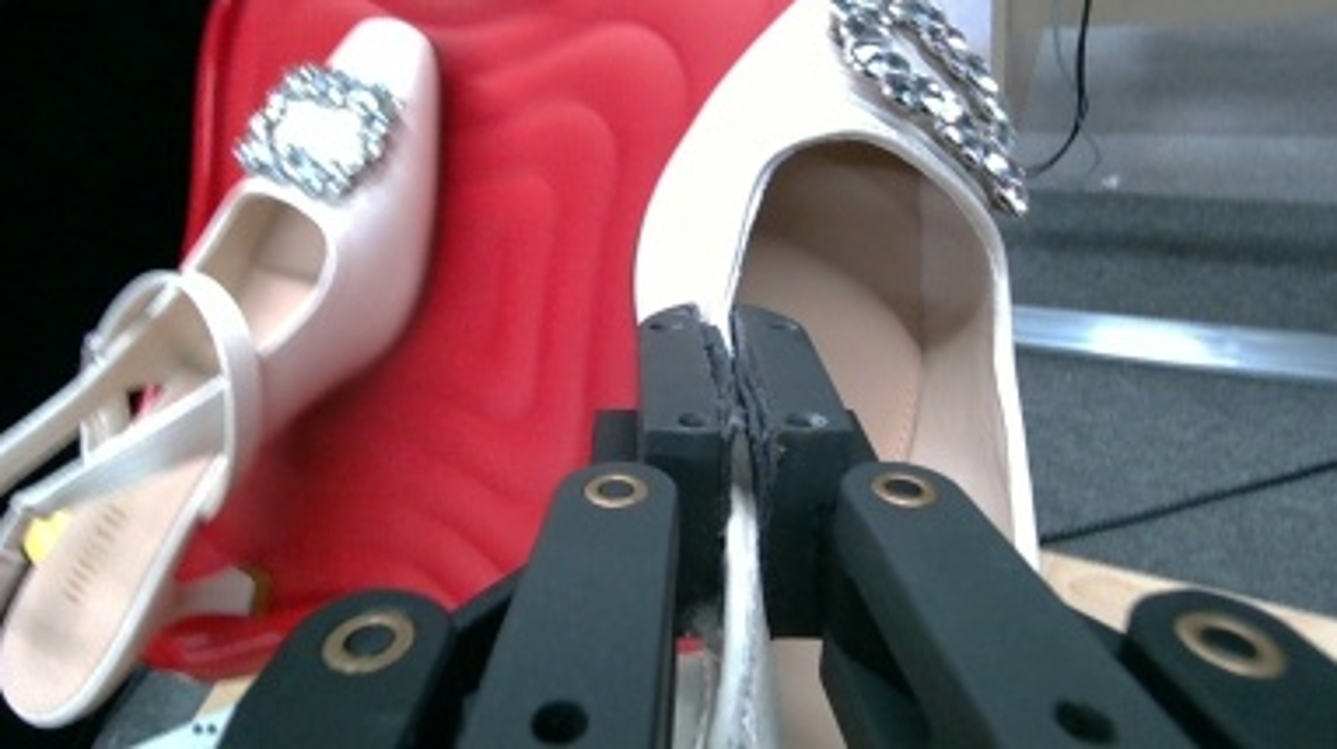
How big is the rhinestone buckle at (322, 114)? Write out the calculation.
Real size ~ 4.0 cm
Endpoints: (296, 186), (338, 71)
Size in the image = sqrt((338 - 296)**2 + (186 - 71)**2) = 122 px
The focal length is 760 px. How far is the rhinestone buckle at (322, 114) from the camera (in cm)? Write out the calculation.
Distance = focal length * real size / size in the image = 760 * 4.0 / 122 = 24.9 cm
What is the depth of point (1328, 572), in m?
0.980
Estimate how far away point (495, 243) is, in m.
0.251
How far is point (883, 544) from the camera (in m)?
0.064
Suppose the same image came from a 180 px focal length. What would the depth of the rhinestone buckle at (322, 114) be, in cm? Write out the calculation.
Distance = focal length * real size / size in the image = 180 * 4.0 / 122 = 5.9 cm
